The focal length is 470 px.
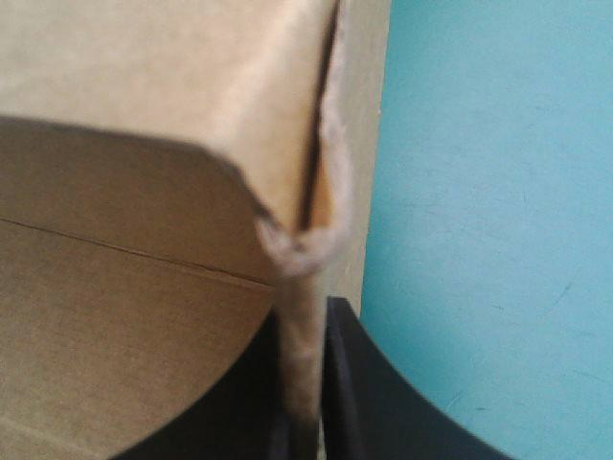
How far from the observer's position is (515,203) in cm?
27.5

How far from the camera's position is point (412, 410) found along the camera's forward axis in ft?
0.238

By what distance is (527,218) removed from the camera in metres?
0.272

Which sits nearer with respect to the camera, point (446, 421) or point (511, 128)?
point (446, 421)

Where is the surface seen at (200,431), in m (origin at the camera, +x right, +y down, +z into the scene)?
(-0.014, 0.031, 0.065)

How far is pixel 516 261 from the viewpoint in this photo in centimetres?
26.8

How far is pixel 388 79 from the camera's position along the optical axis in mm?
305

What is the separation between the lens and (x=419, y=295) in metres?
0.274

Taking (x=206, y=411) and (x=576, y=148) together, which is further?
(x=576, y=148)

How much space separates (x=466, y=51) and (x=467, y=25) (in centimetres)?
1.8

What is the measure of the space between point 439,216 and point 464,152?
42 mm

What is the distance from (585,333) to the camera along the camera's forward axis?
0.835 ft

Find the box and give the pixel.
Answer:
(124,317)

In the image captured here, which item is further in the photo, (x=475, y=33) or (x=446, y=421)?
(x=475, y=33)

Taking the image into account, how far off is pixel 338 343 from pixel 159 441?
4.1cm

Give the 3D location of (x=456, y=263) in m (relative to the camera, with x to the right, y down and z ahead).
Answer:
(0.087, 0.032, 0.274)

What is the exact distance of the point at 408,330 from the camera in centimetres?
27.2

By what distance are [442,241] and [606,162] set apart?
101 millimetres
